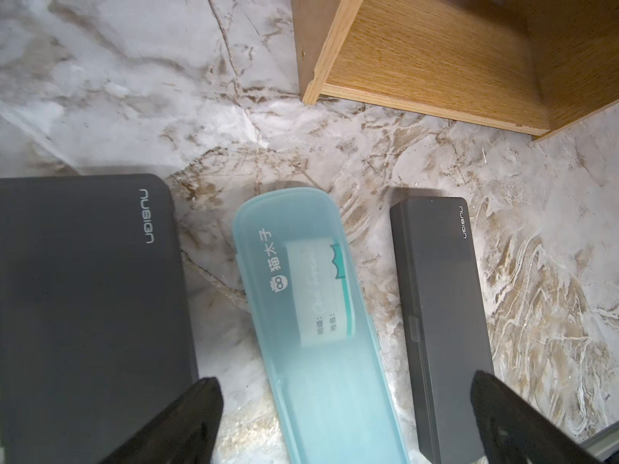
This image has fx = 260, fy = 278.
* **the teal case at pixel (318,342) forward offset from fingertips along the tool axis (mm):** 60
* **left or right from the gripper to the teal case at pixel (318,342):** left
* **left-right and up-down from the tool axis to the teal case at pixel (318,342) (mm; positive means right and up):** (-18, -42)
